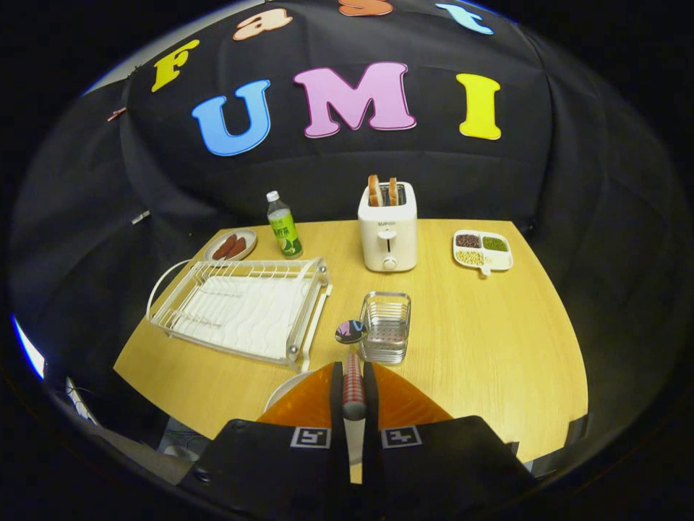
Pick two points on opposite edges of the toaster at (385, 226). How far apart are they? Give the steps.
Real size ~ 11.4 cm
Edge pixels: (360, 228), (417, 225)
Size in pixels = sqrt((417 - 360)**2 + (228 - 225)**2) = 57 px
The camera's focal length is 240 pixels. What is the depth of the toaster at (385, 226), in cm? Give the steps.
Distance from the camera = focal length * real size / size in pixels = 240 * 11.4 / 57 = 48.0 cm
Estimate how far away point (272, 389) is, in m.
0.342
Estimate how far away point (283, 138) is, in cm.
62.3
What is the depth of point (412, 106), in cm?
52.5
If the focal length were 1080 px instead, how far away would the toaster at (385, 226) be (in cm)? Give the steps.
Distance from the camera = focal length * real size / size in pixels = 1080 * 11.4 / 57 = 216.0 cm
